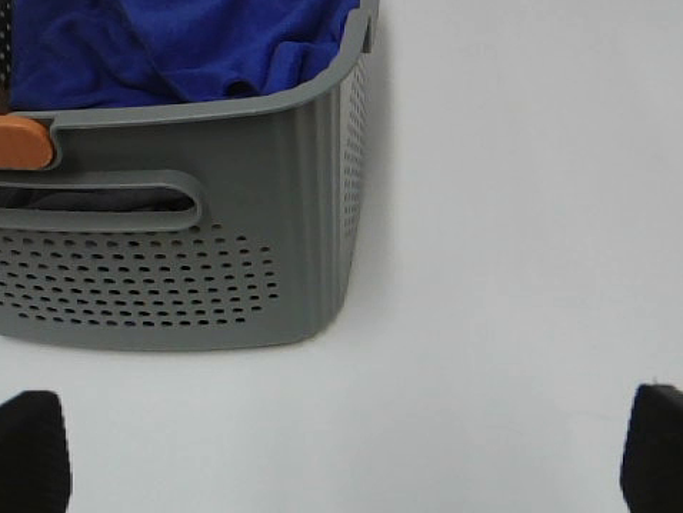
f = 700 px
Operator: Point to the table.
Robot: (535,227)
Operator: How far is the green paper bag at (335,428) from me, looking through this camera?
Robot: I can't find the green paper bag in this picture.
Operator: Tell me how far into the scene point (403,259) sits, measured from the camera.
Robot: I'd estimate 47 centimeters.
Operator: Estimate depth: point (366,333).
Robot: 43 centimeters from the camera.
Operator: Give the pixel coordinates of the basket.
Robot: (149,272)
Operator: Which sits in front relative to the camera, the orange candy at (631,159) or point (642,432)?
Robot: I don't see an orange candy.
